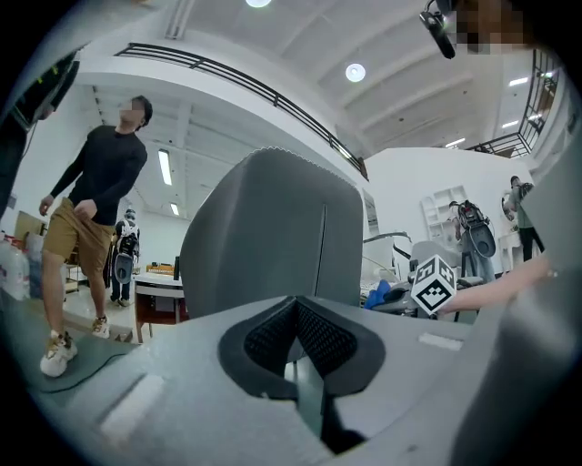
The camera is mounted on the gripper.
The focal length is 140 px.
Roughly how far is the spot at [284, 229] from the backrest seen at [274, 238] in the actual scene?
(1) 0.8 in
(2) 1.4 in
1
If I'm looking through this camera, how far away is the spot at [360, 177]?
(1) 618.6 in
(2) 208.0 in
(3) 120.6 in
(4) 358.7 in
3
Find the distance between the spot at [284, 229] and the camera.
(1) 7.6 in
(2) 33.5 in
(3) 16.0 in
(4) 3.6 in
1
Quick check: how far is the spot at [360, 177] from the spot at [247, 245]?
(1) 255.7 in
(2) 143.1 in
2
What's the distance to the spot at [247, 245] from the camera position?
(1) 4.2 in
(2) 10.1 in
(3) 15.8 in
(4) 6.5 in
4
distance camera the spot at [257, 224]
(1) 4.8 in
(2) 9.7 in
(3) 6.8 in
3
